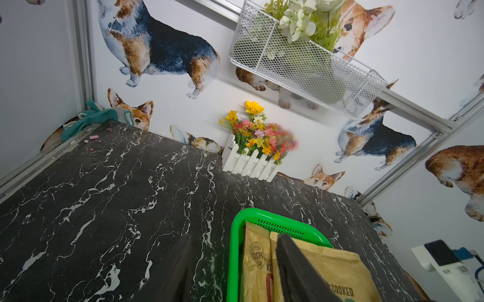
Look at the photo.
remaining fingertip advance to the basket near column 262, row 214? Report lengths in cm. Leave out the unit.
23.2
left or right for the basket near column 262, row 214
right
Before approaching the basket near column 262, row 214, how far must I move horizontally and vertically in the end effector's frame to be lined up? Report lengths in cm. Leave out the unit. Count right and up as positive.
(6.1, -22.9)
